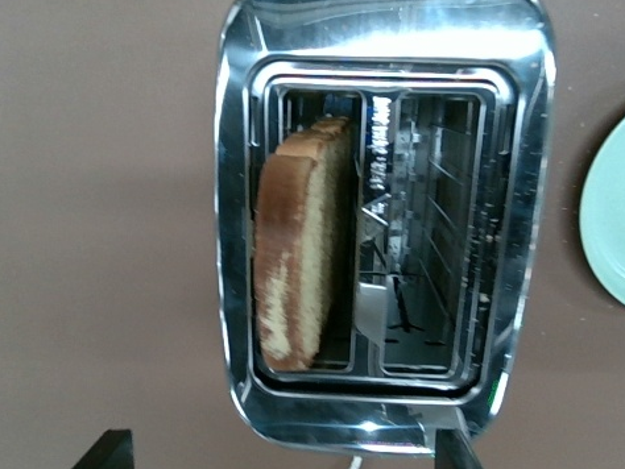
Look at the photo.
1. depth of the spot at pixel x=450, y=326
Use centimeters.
26.4 centimeters
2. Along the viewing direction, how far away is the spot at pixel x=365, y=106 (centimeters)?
22.4 centimeters
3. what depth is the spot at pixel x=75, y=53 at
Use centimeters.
40.4 centimeters
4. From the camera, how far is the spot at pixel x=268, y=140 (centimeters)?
23.0 centimeters
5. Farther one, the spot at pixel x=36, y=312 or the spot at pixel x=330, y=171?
the spot at pixel x=36, y=312
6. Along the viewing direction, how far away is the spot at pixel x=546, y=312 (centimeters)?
43.6 centimeters
